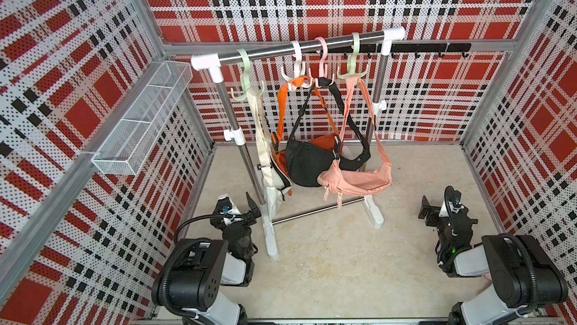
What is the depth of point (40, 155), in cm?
53.9
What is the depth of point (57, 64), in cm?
57.6
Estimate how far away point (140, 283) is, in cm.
82.0
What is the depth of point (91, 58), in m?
0.66
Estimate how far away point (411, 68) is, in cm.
100.5
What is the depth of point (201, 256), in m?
0.54
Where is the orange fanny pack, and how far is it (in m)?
(281, 154), 0.829 m
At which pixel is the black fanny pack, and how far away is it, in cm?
(305, 162), 83.4 cm
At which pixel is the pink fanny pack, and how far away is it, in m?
(339, 179), 0.801 m
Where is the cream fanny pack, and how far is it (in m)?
(272, 180), 0.741 m
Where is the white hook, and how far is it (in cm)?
(298, 68), 64.7 cm
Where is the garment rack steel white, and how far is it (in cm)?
(235, 135), 70.3 cm
